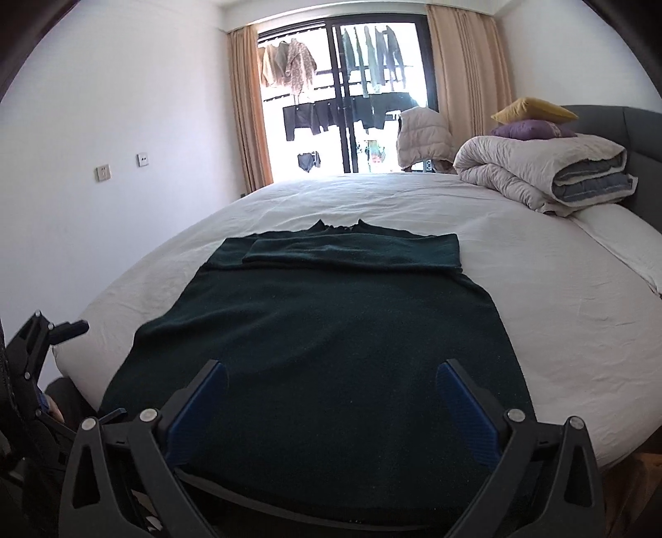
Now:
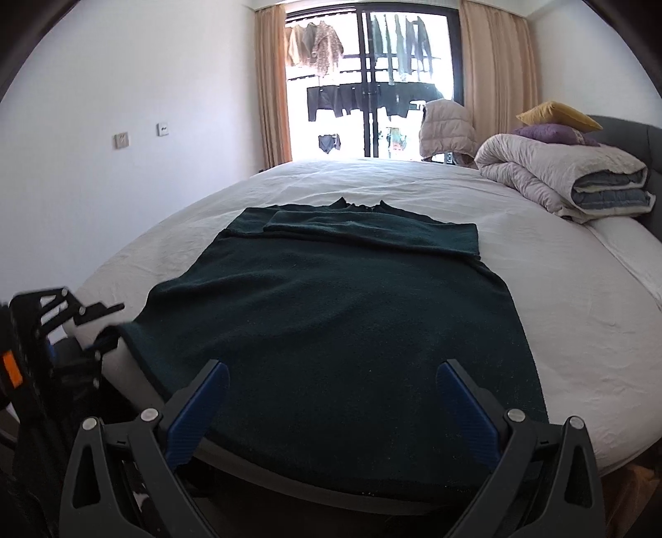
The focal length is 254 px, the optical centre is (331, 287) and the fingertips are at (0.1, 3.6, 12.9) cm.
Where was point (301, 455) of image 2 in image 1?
[290, 489]
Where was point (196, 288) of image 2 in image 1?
[180, 326]
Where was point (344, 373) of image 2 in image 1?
[327, 406]
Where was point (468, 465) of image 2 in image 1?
[456, 488]
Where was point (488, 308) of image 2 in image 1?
[472, 323]
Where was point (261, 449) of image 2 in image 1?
[252, 484]
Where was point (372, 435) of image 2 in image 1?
[357, 467]
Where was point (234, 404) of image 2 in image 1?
[223, 443]
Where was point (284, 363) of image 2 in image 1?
[269, 400]
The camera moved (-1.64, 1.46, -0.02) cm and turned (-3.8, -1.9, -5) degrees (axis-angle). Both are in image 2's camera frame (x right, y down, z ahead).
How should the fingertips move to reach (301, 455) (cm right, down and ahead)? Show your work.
Match in image 1: (290, 489)
Lens distortion: too large to triangulate
Depth by eye ≈ 15.1 cm
Right of the camera ≈ -2.1 cm
Down from the camera ≈ 12.0 cm
Offset = (right, down, depth) - fingertips = (-2.1, 12.0, 15.1) - (0.1, 3.6, 12.9) = (-2.2, 8.4, 2.2) cm
If I closed now, would that point be between the fingertips? no
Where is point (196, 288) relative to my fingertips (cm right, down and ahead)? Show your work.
Match in image 1: (180, 326)
Lens distortion: too large to triangulate
Depth by eye ≈ 30.2 cm
Right of the camera ≈ -17.8 cm
Down from the camera ≈ 0.1 cm
Offset = (right, down, depth) - fingertips = (-17.8, 0.1, 30.2) - (0.1, 3.6, 12.9) = (-17.9, -3.5, 17.3) cm
If I closed now, would that point be between the fingertips? no
